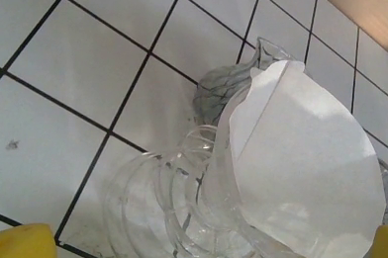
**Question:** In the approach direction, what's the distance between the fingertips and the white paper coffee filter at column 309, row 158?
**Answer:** 0.127 m

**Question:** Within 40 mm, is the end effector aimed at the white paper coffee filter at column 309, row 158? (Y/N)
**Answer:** N

